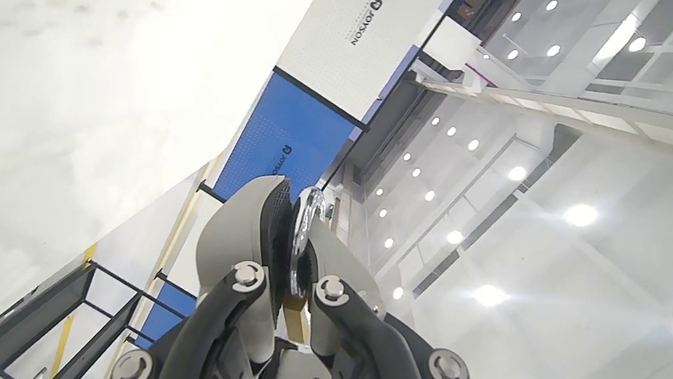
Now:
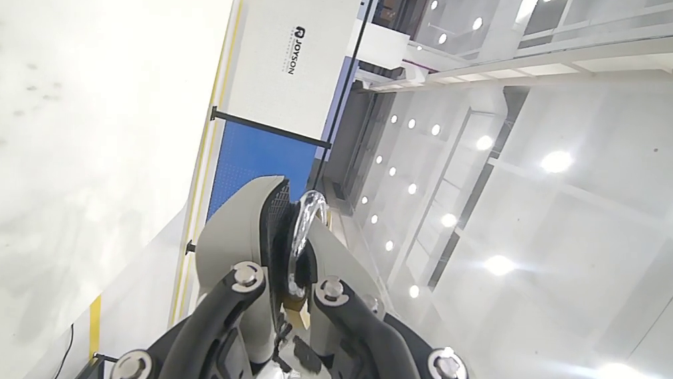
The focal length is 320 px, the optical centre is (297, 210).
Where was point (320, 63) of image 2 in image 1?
[386, 42]
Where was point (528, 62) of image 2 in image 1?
[591, 107]
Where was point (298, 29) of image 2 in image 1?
[375, 0]
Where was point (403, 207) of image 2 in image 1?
[414, 210]
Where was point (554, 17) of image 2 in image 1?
[632, 70]
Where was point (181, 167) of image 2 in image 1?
[235, 113]
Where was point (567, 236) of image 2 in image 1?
[564, 289]
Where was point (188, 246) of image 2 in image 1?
[201, 185]
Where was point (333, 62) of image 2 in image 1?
[399, 46]
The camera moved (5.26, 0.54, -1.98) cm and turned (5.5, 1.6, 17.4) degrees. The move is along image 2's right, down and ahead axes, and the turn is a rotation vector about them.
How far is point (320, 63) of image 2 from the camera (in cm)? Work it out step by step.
Same point in image 1: (386, 42)
Lens distortion: small
Without the rotation = (386, 42) rotated by (-5.5, -1.6, -17.4) degrees = (326, 63)
Parallax in x = 326 - 320 = 6 px, too small to triangulate
Estimated depth ≈ 291.6 cm
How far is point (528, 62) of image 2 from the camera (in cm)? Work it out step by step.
Same point in image 1: (591, 107)
Lens distortion: too large to triangulate
Estimated depth ≈ 739.2 cm
